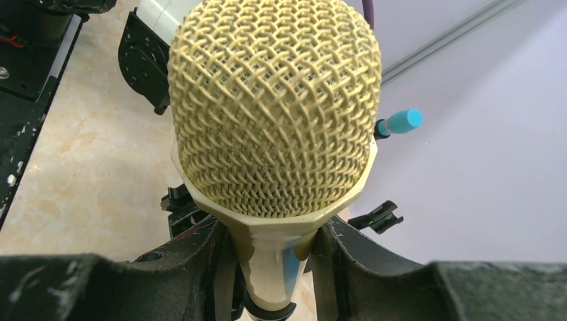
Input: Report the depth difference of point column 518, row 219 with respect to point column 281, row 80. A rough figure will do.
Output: 21 inches
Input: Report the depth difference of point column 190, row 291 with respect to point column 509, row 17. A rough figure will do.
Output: -26 inches
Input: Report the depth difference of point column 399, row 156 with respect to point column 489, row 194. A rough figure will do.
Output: 7 inches
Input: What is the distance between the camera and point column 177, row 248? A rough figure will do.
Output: 3 inches
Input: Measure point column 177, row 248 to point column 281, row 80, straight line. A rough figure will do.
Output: 2 inches
